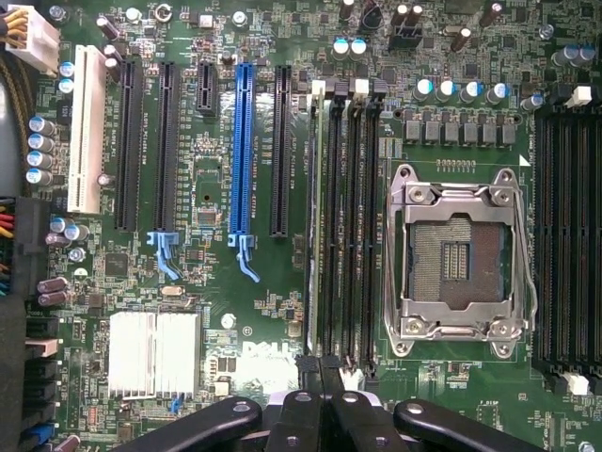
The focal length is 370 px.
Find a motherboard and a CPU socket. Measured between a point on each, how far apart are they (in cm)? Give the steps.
Motherboard: pixel (278, 183), depth ≈ 19.9 cm
CPU socket: pixel (458, 280), depth ≈ 19.8 cm
Offset in the image plane ≈ 10.9 cm
Depth offset = 19.9 - 19.8 = 0.1 cm
Distance = √(offset in the image plane² + depth offset²) = √(10.9² + 0.1²) = 10.9 cm
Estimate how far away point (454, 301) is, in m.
0.197
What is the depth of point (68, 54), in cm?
20.1
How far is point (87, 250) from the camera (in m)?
0.199
